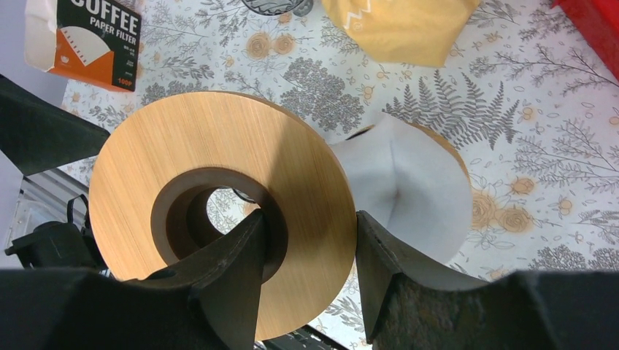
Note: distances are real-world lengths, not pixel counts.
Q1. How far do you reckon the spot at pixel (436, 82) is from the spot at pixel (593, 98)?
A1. about 15.7 centimeters

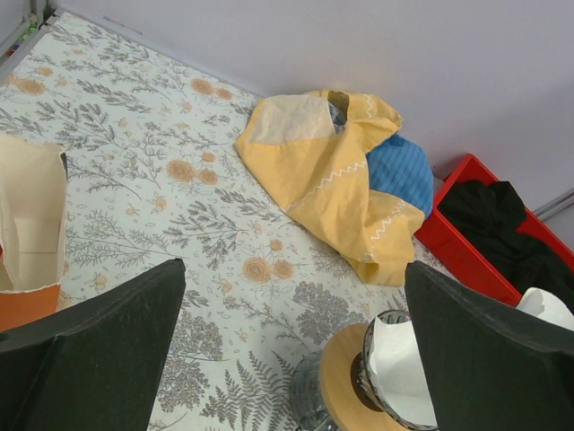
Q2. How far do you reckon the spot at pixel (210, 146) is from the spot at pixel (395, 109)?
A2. about 39.3 centimeters

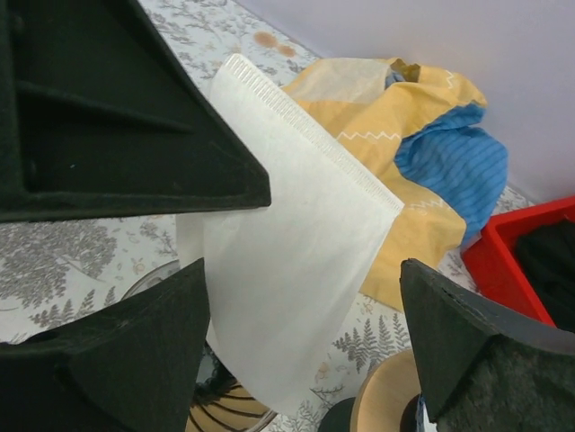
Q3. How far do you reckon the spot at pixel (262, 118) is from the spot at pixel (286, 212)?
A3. about 3.7 centimeters

